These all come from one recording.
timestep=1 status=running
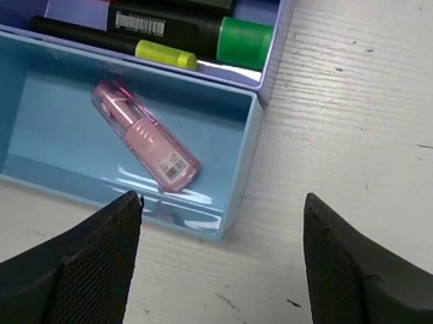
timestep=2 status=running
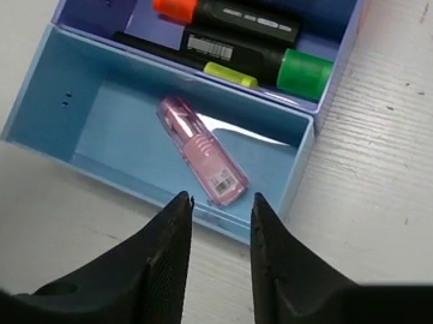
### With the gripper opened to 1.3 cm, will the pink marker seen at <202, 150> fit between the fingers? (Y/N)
N

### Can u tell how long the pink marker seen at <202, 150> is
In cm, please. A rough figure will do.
9 cm

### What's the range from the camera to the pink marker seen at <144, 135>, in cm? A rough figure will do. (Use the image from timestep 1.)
29 cm

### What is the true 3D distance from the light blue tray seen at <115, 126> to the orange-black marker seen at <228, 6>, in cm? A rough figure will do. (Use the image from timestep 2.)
12 cm

